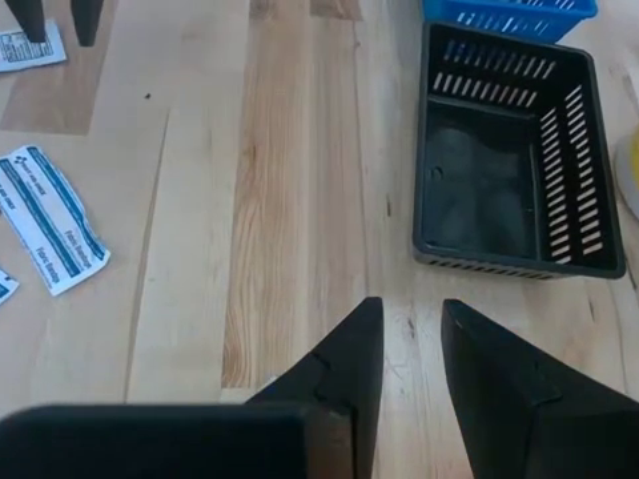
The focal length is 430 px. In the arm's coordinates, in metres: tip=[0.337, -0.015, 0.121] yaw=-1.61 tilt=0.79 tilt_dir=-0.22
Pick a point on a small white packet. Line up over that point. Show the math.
Small white packet: at (29, 188)
Where the gripper would land: (347, 376)
Offset right in the picture ≈ -0.179 m
Offset up in the picture ≈ 0.093 m
Picture right, in the arm's axes = (cos(yaw), sin(yaw)) = (cos(-1.61), sin(-1.61)) = (-0.039, -0.999)
Picture up, in the arm's axes = (-sin(yaw), cos(yaw)) = (0.999, -0.039)
Move = offset right * picture right + offset up * picture up = -0.179 * (-0.039, -0.999) + 0.093 * (0.999, -0.039) = (0.100, 0.175) m
New position = tip + move = (0.337, -0.015) + (0.100, 0.175) = (0.437, 0.160) m
Length of the move = sqrt(0.100^2 + 0.175^2) = 0.202 m
Already lined up (within 0.02 m)? 0.202 >= 0.02, so no
